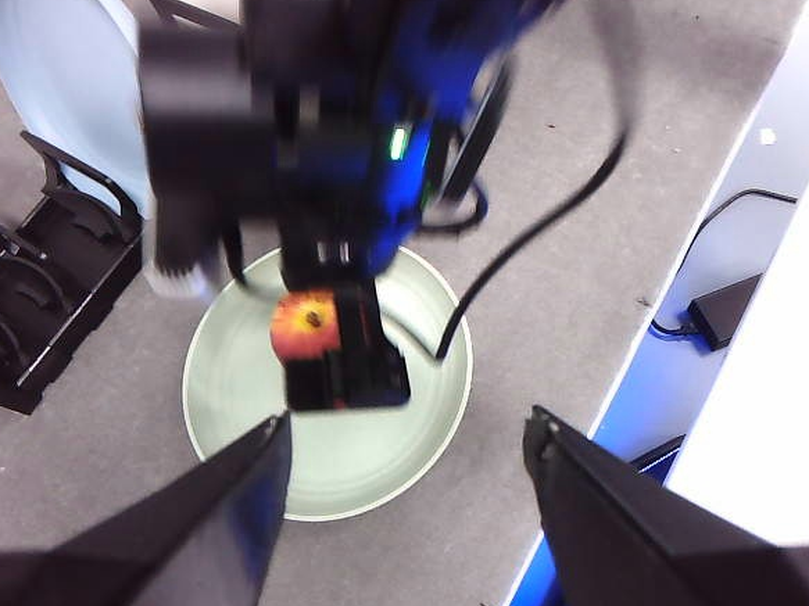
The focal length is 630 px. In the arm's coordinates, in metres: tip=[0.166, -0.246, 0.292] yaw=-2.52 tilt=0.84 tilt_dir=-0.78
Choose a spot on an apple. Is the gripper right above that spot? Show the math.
Apple: pixel (305, 315)
Going straight down, the gripper lands at: (498, 554)
Error right in the picture: about -0.073 m
Error up in the picture: about 0.092 m
Picture right, in the arm's axes = (cos(yaw), sin(yaw)) = (cos(-2.52), sin(-2.52)) = (-0.813, -0.582)
Picture up, in the arm's axes = (-sin(yaw), cos(yaw)) = (0.582, -0.813)
Move = error right * picture right + error up * picture up = -0.073 * (-0.813, -0.582) + 0.092 * (0.582, -0.813) = (0.113, -0.032) m
Goal = tip + move = (0.166, -0.246) + (0.113, -0.032) = (0.279, -0.278) m
Length of the move = sqrt(0.113^2 + (-0.032)^2) = 0.117 m
Lined up (within 0.02 m)? 0.117 >= 0.02, so no
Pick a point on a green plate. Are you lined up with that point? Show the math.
Green plate: pixel (358, 459)
Going straight down, the gripper lands at: (498, 554)
Error right in the picture: about -0.087 m
Error up in the picture: about 0.059 m
Picture right, in the arm's axes = (cos(yaw), sin(yaw)) = (cos(-2.52), sin(-2.52)) = (-0.813, -0.582)
Picture up, in the arm's axes = (-sin(yaw), cos(yaw)) = (0.582, -0.813)
Move = error right * picture right + error up * picture up = -0.087 * (-0.813, -0.582) + 0.059 * (0.582, -0.813) = (0.105, 0.003) m
Goal = tip + move = (0.166, -0.246) + (0.105, 0.003) = (0.271, -0.243) m
Length of the move = sqrt(0.105^2 + 0.003^2) = 0.105 m
Lined up (within 0.02 m)? 0.105 >= 0.02, so no
